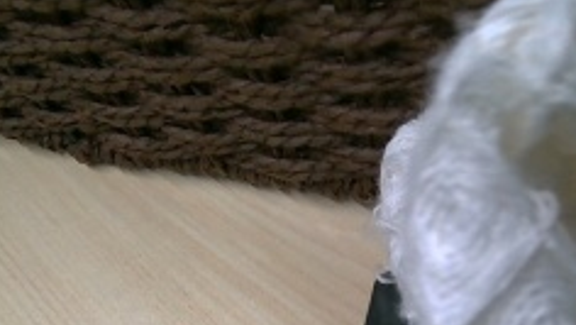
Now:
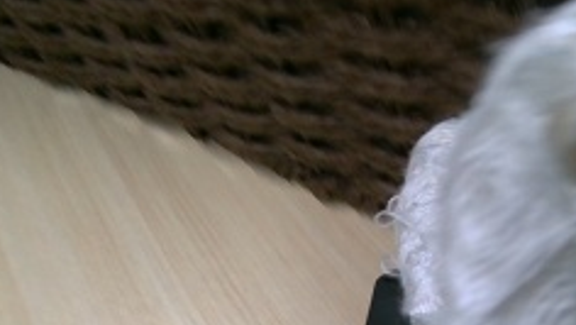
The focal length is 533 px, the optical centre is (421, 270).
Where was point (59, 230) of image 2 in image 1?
out of view
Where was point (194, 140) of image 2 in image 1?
out of view
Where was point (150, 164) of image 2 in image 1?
out of view
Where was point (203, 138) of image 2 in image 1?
out of view
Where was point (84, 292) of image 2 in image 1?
out of view
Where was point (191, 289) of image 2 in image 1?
out of view
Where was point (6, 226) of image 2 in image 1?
out of view
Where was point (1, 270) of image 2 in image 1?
out of view
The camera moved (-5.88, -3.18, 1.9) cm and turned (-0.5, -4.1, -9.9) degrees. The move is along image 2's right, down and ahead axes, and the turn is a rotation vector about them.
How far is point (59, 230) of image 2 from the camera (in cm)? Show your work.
Match in image 1: out of view, so can't triangulate
Depth ≈ 16.7 cm
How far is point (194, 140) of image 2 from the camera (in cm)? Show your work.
Match in image 1: out of view, so can't triangulate
Depth ≈ 18.0 cm
